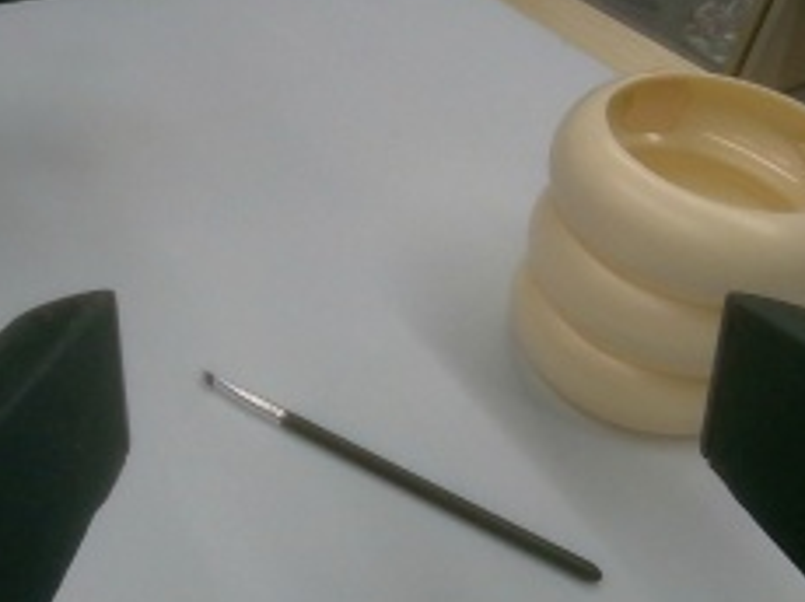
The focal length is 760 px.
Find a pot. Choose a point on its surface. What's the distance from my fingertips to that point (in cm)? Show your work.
Where the fingertips would meet: at (405, 324), depth: about 11.2 cm
Pot: at (694, 243), depth: about 21.4 cm
Ahead = object depth - fingertip depth = 21.4 - 11.2 = 10.2 cm
Right of the fingertips: about 9.0 cm
Down from the fingertips: about -1.7 cm
Total distance = sqrt(ahead^2 + right^2 + down^2) = sqrt(10.2^2 + 9.0^2 + (-1.7)^2) = 13.7 cm
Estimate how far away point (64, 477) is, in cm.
7.9
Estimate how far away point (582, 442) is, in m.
0.274
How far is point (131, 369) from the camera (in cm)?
28.5
